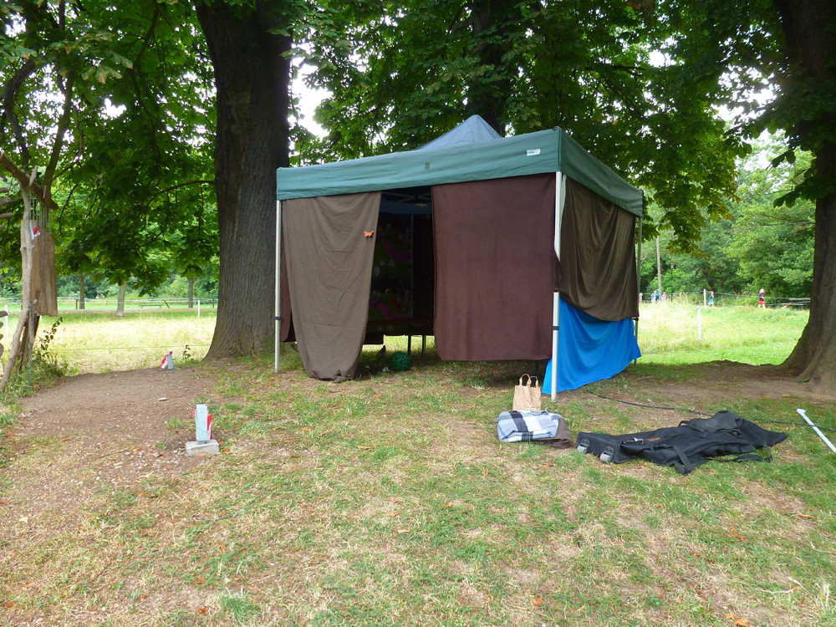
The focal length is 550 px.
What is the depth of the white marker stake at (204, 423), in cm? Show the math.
Edge pixels: (203, 403), (203, 442)
Actual size ≈ 28.3 cm
Size in the image = 442 - 403 = 39 px
Distance = focal length * actual size / size in the image = 550 * 28.3 / 39 = 399.1 cm
